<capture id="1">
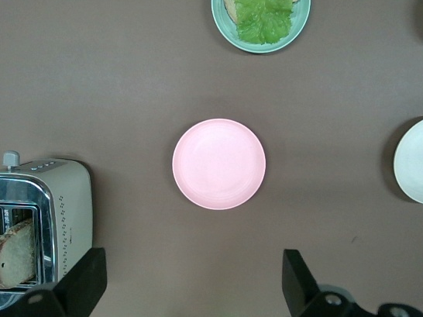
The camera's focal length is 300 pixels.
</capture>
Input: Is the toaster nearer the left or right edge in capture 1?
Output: left
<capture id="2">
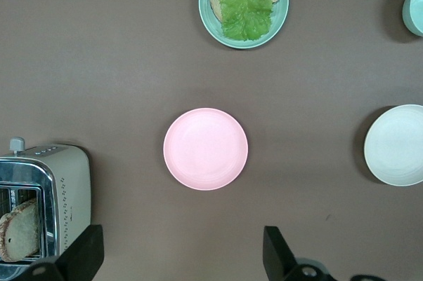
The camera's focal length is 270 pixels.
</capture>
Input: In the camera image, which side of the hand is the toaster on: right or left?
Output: left
